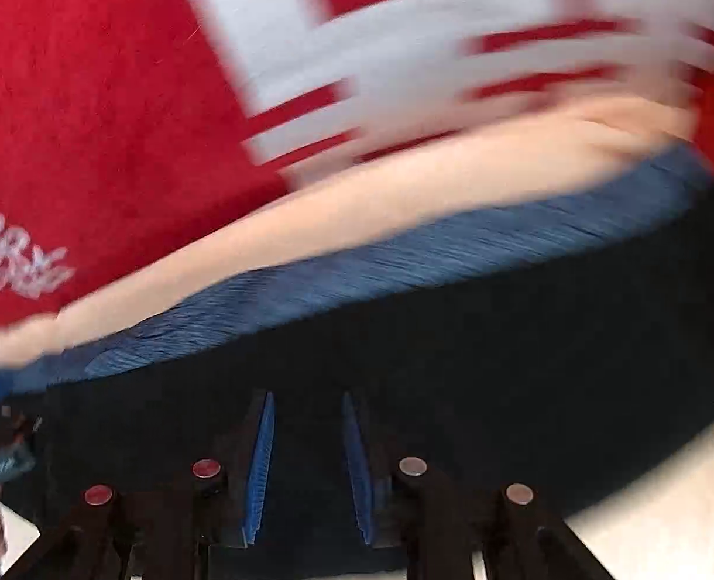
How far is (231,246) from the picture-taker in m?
0.222

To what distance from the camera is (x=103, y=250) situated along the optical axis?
23.3 cm

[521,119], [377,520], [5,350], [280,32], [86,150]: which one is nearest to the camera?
[377,520]

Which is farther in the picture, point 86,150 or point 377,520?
point 86,150

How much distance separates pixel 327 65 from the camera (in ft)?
0.473

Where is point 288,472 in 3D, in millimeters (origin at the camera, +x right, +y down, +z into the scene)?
(-31, 90, 159)

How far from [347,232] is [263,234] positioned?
0.179ft

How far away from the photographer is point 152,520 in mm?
54

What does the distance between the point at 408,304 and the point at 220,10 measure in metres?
0.161

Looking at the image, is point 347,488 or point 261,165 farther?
point 261,165

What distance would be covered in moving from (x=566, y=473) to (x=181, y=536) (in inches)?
6.01

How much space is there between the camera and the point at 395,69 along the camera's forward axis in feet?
0.497

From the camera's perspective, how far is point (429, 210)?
0.194m

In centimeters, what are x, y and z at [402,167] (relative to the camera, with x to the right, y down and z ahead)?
(2.9, -7.3, 20.5)

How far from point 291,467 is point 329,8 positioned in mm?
212

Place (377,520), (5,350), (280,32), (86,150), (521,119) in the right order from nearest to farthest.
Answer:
1. (377,520)
2. (280,32)
3. (86,150)
4. (521,119)
5. (5,350)

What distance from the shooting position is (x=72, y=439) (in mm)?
207

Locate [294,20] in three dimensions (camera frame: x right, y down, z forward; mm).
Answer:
(-22, -116, 121)

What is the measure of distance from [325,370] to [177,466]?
0.111 meters

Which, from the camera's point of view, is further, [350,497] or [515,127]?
[515,127]

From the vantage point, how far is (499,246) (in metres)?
0.168

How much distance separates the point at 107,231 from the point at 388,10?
0.765 ft

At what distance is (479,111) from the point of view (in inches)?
7.28
